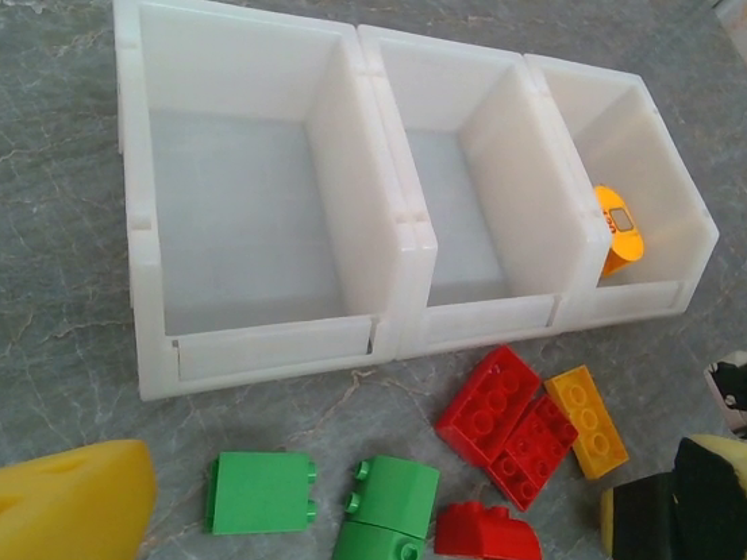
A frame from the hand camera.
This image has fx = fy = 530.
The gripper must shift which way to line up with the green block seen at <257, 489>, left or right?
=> Left.
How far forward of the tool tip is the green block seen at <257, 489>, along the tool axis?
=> 88 mm.
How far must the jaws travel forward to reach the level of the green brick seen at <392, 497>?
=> 108 mm.
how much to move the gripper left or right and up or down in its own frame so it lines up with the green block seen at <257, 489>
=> 63 mm to the left, then 107 mm down.
